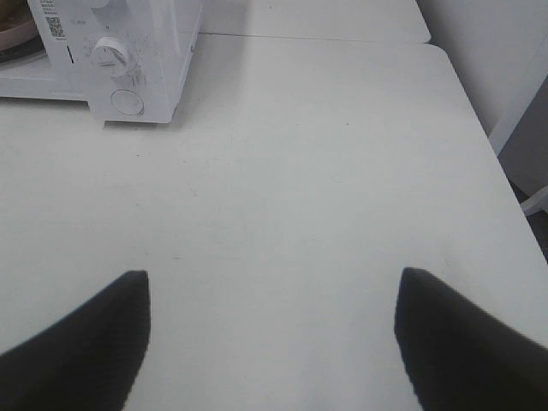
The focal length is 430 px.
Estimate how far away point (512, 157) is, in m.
1.44
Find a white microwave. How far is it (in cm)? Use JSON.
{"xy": [113, 55], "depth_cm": 43.3}
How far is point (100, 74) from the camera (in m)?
0.47
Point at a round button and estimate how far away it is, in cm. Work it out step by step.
Location: (128, 103)
Edges: (112, 102), (143, 102)
Apparent size = 143 − 112 = 31 px
Actual size ≈ 3.6 cm
Depth = focal length × actual size / apparent size = 430 × 3.6 / 31 = 49.9 cm
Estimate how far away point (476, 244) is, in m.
0.44
